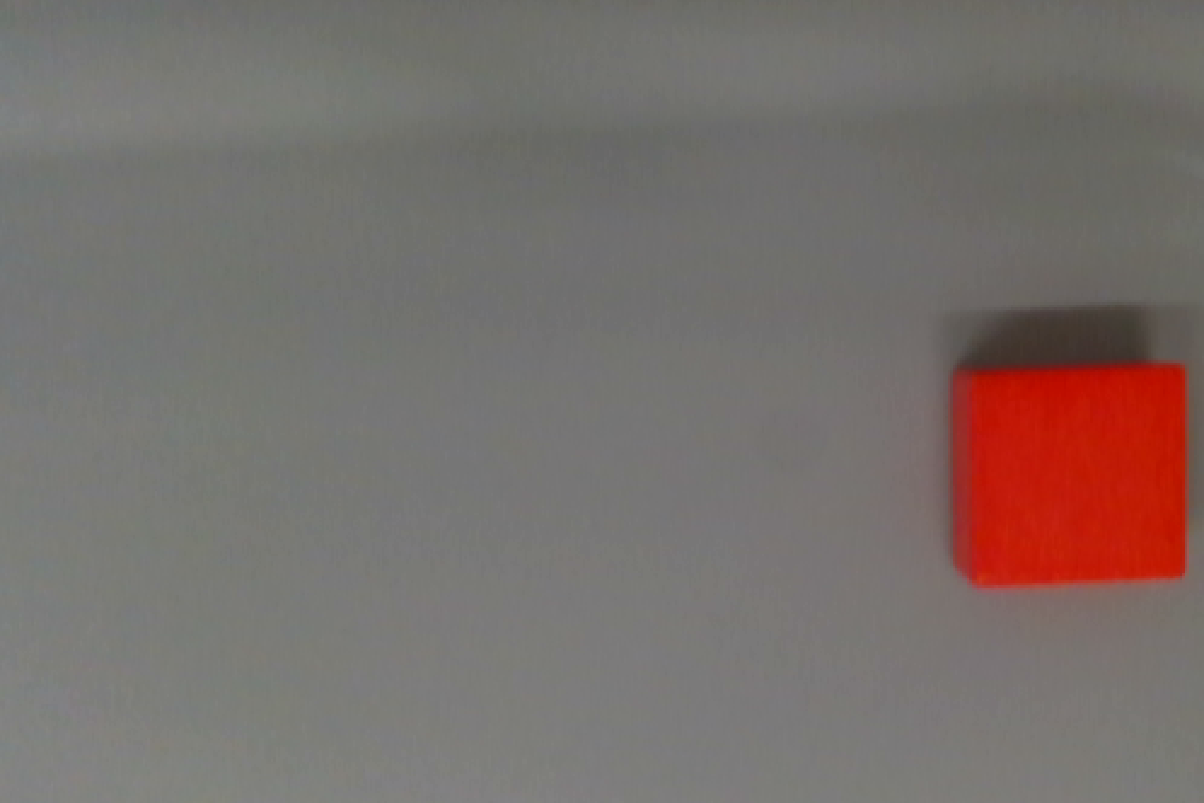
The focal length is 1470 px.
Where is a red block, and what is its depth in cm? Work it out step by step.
Position in the image: (1067, 455)
Endpoints: (952, 479), (1187, 472)
Span in pixels = sqrt((1187 - 952)**2 + (479 - 472)**2) = 235 px
Physical span ~ 4.7 cm
Depth = focal length * physical span / span in pixels = 1470 * 4.7 / 235 = 29.4 cm
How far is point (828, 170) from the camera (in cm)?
30.9
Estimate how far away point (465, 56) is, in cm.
30.1
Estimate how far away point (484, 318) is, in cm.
30.6
